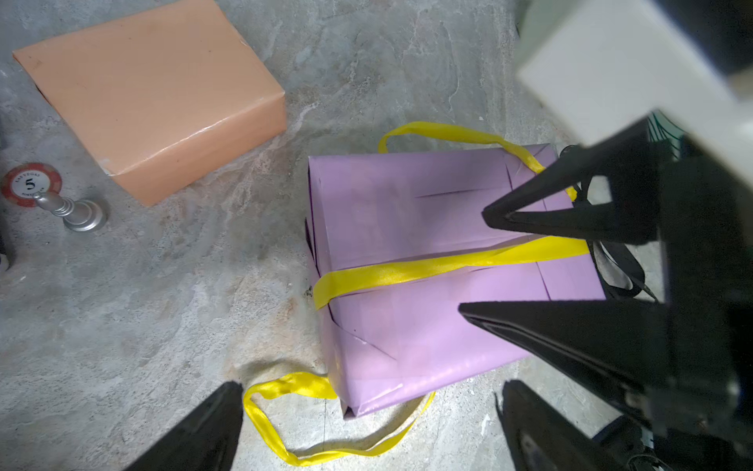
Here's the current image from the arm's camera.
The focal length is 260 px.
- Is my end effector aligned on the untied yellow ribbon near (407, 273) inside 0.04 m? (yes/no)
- yes
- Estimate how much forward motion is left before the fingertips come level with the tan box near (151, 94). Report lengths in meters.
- 0.199 m
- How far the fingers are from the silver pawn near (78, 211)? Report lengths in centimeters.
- 29.7 cm
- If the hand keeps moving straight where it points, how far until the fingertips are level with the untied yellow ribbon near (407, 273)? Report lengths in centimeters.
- 8.9 cm
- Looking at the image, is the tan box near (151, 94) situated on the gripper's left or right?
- left
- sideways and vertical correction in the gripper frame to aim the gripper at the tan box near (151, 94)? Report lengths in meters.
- 0.193 m left and 0.091 m up
